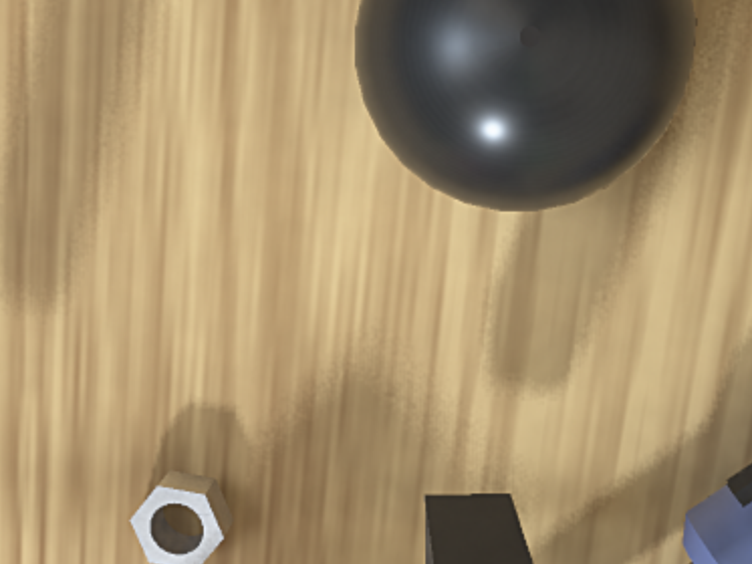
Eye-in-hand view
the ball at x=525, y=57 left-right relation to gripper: right
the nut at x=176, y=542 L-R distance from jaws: 0.4 centimetres left
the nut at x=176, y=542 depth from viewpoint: 15.6 centimetres
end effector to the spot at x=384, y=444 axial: 1.4 centimetres
